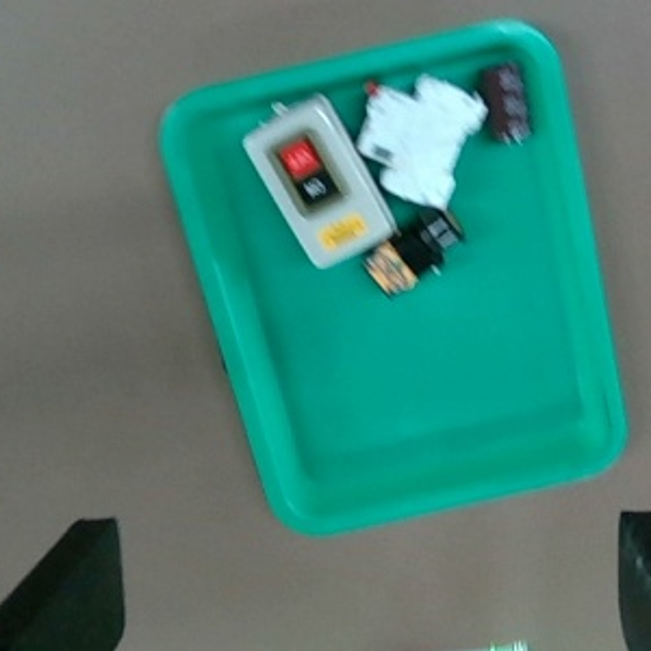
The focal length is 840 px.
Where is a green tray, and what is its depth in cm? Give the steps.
Position in the image: (445, 402)
Edge pixels: (348, 55), (451, 505)
Apparent size = √((451 - 348)² + (505 - 55)²) = 462 px
Real size ≈ 33.0 cm
Distance from the camera = focal length · real size / apparent size = 840 · 33.0 / 462 = 60.0 cm
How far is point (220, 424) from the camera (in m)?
0.62
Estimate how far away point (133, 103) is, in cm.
56.2
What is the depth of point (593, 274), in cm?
58.0
